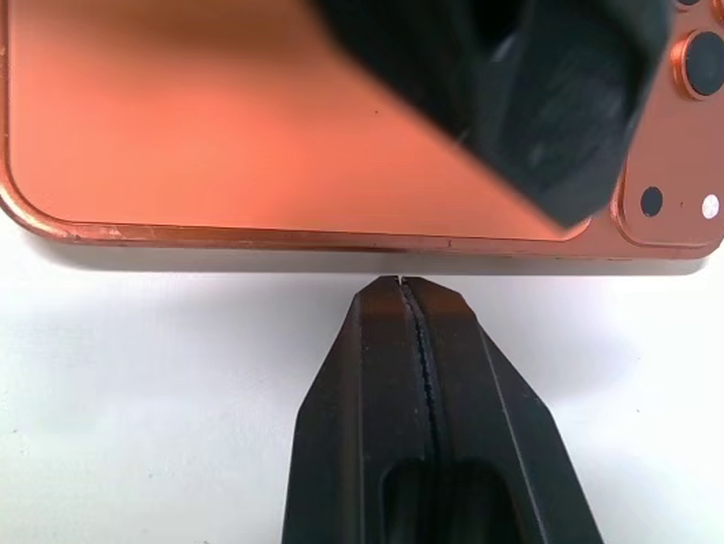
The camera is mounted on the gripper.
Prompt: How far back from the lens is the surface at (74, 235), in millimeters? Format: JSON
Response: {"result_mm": 90}

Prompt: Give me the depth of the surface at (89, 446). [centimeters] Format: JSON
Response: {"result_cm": 10.0}

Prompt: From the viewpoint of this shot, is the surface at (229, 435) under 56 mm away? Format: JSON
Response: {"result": false}

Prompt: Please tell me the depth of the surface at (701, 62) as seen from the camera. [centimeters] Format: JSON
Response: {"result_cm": 13.5}

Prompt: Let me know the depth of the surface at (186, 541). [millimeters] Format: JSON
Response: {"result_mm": 103}

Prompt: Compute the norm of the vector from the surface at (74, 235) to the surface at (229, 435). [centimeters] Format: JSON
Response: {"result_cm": 4.8}

